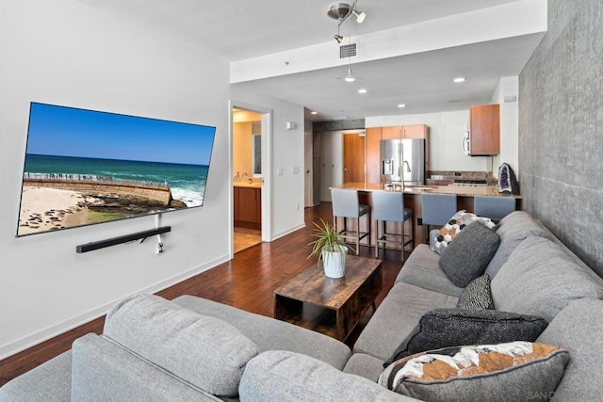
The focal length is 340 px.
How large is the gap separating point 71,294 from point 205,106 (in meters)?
2.34

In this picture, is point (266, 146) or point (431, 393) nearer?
point (431, 393)

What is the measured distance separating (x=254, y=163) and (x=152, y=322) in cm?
633

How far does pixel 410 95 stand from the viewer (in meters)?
5.36

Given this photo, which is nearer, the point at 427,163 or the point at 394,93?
the point at 394,93

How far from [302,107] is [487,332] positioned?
5.61m

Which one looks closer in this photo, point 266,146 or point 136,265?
point 136,265

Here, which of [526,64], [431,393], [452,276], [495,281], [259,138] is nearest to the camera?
[431,393]

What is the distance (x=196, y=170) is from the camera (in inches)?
143

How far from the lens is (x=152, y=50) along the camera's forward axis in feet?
10.7

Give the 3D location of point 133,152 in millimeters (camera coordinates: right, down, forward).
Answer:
(-1477, -430, 2959)

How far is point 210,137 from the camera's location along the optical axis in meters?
3.68

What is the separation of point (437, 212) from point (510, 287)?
9.11 ft

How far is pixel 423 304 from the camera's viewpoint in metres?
2.05

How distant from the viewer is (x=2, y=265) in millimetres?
2312

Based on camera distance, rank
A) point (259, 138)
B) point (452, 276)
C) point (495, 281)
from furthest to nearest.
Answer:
point (259, 138) > point (452, 276) > point (495, 281)

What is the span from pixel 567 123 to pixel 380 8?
1.66 meters

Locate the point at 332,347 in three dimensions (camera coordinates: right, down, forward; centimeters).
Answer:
(14, 68, 156)

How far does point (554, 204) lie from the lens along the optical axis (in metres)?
2.39

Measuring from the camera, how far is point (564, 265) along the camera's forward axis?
1371mm

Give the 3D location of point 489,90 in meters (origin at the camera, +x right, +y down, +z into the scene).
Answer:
(2.79, -1.64, 5.01)

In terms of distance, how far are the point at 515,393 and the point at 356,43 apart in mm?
3286

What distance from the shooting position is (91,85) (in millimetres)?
2791
